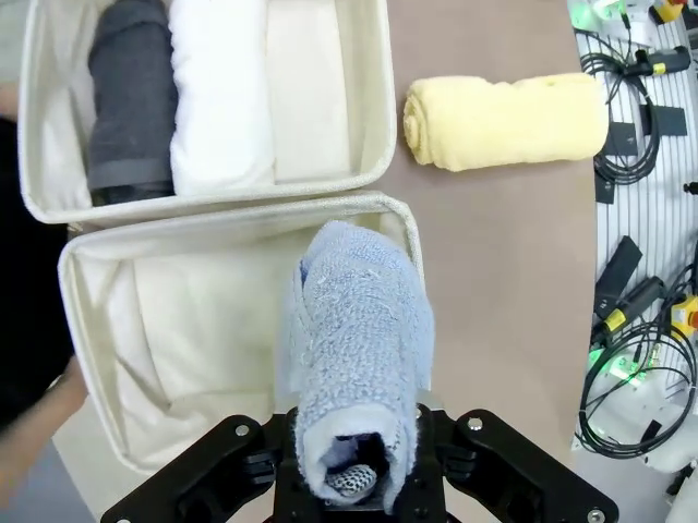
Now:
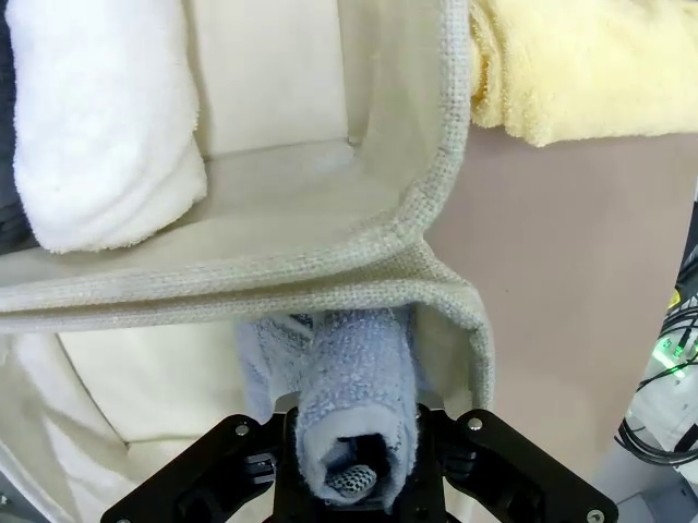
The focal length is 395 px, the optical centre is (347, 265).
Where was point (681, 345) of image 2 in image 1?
[635, 361]
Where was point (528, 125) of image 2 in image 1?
[443, 155]
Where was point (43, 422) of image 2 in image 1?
[113, 364]
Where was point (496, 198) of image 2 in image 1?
[439, 211]
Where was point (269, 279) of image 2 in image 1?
[324, 191]
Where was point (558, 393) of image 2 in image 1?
[510, 370]
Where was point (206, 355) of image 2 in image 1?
[250, 315]
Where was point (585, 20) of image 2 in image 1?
[471, 96]
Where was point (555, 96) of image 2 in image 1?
[455, 137]
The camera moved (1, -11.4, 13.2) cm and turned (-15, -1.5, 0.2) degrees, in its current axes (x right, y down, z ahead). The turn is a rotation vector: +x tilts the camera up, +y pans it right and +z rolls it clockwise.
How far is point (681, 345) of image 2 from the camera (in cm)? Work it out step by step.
Match in image 1: (635, 361)
Lens distortion: too large to triangulate
Depth by eye: about 47.6 cm
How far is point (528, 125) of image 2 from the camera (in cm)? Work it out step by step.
Match in image 1: (443, 155)
Lens distortion: too large to triangulate
Depth by eye: about 15.5 cm
